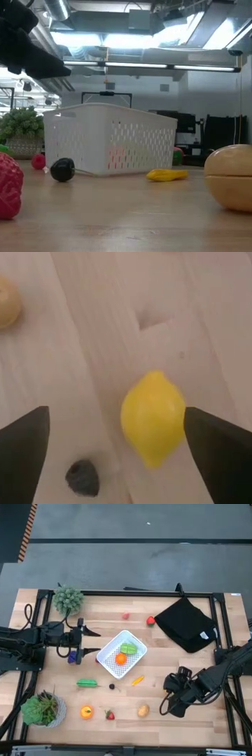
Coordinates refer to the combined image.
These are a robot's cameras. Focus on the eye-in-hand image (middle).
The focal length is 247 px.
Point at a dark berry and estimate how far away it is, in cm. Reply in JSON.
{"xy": [83, 477], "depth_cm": 16.9}
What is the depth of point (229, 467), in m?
0.078
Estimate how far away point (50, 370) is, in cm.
19.2
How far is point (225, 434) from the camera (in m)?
0.079
